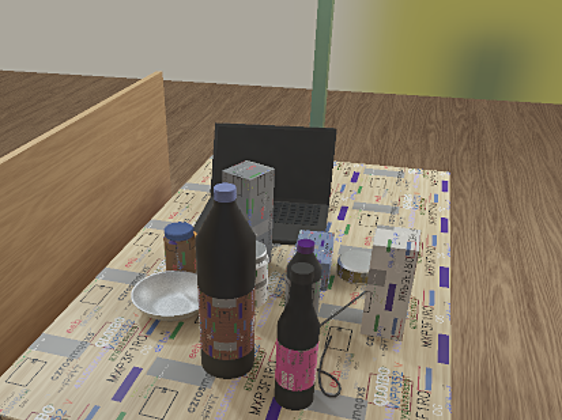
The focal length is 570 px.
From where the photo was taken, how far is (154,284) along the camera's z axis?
1082 millimetres

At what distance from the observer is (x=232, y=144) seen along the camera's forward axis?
147.7 cm

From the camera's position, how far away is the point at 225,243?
78.3cm

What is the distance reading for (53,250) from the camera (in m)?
1.278

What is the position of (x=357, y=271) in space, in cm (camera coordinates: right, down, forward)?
(14.7, 12.1, 113.5)

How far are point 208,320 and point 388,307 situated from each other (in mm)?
314

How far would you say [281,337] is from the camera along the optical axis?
0.785m

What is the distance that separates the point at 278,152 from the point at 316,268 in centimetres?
55.3

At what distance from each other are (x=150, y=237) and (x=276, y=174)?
36.5cm

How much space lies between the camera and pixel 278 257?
1.236 meters

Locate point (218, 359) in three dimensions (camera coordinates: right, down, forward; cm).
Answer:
(-9.7, 23.3, 86.6)

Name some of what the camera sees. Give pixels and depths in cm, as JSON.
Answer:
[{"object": "can", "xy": [354, 267], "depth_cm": 114.3}, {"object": "bottle", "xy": [297, 343], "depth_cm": 77.3}, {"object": "jar", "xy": [180, 248], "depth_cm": 108.9}, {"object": "bowl", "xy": [168, 295], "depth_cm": 108.1}]

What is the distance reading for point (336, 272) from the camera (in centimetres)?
117.8

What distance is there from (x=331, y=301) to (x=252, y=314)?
272 mm

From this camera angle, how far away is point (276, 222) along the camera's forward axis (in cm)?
136.1
